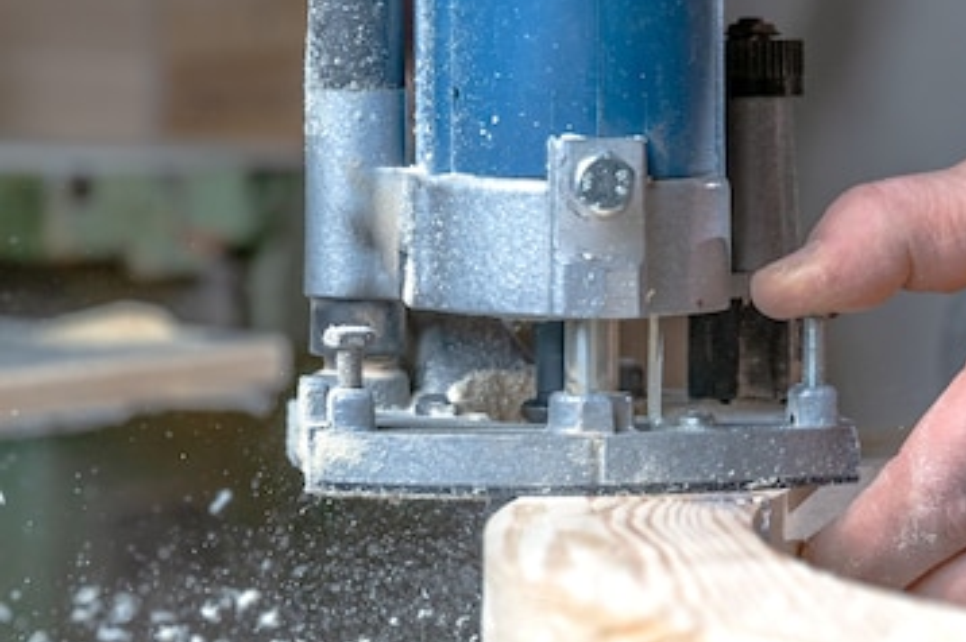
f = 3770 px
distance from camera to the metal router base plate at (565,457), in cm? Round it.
108 centimeters
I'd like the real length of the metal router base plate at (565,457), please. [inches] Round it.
6 inches
